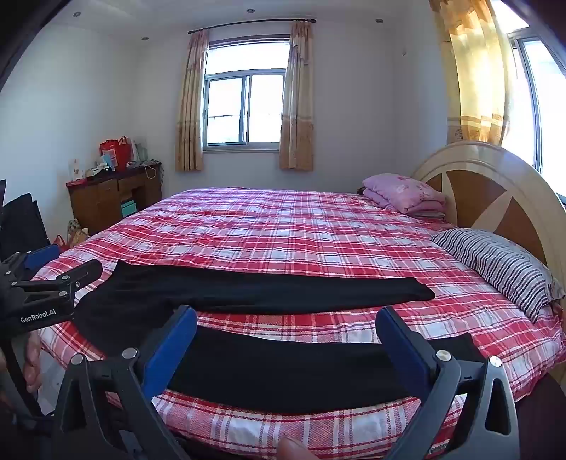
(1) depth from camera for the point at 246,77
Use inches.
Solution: 79.2 inches
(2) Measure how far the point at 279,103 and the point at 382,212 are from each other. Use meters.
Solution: 1.856 meters
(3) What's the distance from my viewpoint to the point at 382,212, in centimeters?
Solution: 115.8 centimeters
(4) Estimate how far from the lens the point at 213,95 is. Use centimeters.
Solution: 212.9 centimeters
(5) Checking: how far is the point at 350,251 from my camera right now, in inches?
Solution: 27.5 inches
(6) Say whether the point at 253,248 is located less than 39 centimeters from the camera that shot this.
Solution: no
